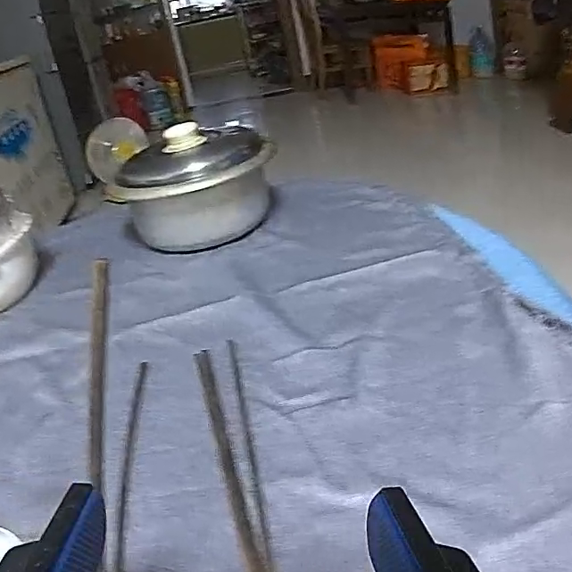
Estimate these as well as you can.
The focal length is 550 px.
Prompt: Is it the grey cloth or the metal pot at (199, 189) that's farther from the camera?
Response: the metal pot

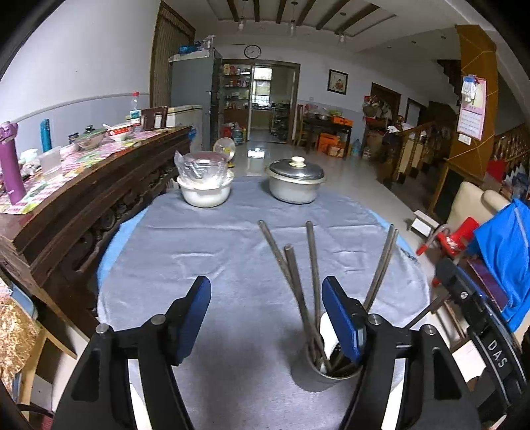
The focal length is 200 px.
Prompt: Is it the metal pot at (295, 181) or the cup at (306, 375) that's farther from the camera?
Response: the metal pot

